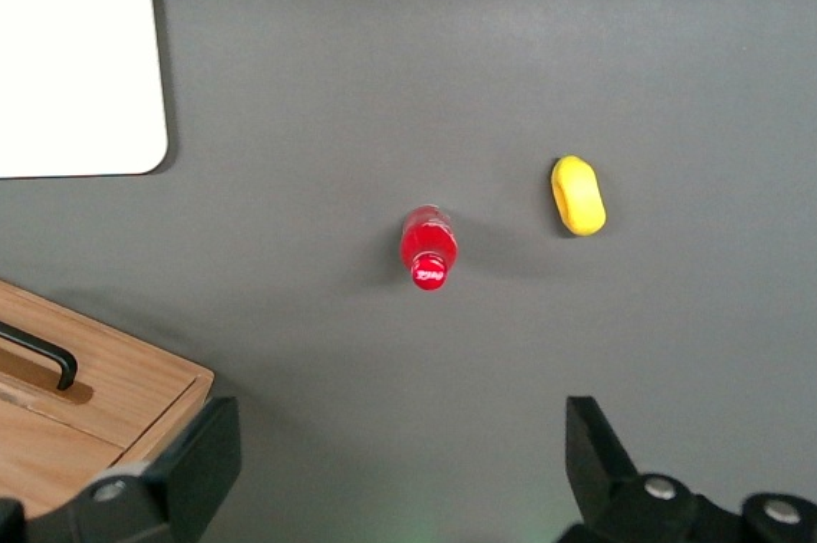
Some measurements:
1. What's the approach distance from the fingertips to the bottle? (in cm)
34.2 centimetres
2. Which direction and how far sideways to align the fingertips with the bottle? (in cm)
Right: 0.7 centimetres
